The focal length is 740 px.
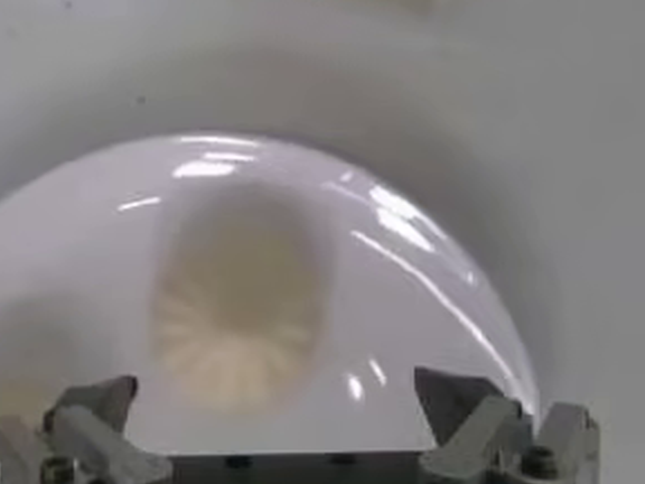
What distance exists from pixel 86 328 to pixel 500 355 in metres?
0.20

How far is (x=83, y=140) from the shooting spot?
1.141 feet

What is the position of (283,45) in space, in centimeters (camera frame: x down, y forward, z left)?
(-9.7, 36.3, 2.0)

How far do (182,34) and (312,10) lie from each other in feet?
0.21

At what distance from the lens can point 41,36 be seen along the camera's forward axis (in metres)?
0.34

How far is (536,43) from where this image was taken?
1.256 feet

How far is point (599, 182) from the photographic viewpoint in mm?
387

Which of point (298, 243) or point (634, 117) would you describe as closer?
point (298, 243)

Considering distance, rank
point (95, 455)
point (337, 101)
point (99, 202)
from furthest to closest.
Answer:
point (337, 101)
point (99, 202)
point (95, 455)

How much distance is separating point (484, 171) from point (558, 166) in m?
0.04

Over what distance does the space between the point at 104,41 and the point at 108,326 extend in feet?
0.45

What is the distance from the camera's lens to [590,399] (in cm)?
38.6

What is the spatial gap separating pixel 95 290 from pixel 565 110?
0.25 meters

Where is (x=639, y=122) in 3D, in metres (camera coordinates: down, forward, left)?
(-0.061, 0.391, -0.161)

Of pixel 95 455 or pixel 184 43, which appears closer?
pixel 95 455

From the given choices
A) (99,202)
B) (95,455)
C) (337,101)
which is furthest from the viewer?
(337,101)

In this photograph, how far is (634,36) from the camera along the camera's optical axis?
0.39 m

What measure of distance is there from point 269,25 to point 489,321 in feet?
0.58

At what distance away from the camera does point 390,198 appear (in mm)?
343

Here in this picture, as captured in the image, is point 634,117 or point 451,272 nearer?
point 451,272

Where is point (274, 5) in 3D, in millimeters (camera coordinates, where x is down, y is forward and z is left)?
(-117, 362, 24)

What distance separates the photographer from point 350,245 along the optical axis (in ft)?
1.16

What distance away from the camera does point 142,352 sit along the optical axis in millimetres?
348
